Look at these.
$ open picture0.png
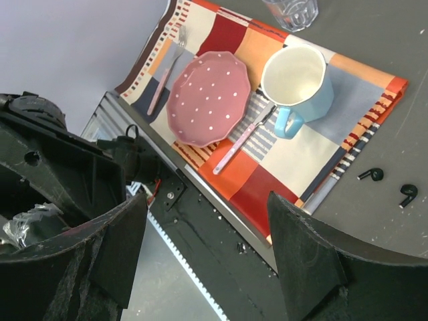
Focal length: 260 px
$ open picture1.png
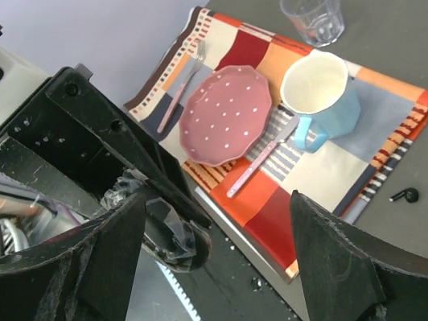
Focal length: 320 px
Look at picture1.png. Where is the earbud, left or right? Right.
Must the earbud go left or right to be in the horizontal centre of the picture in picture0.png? Left.
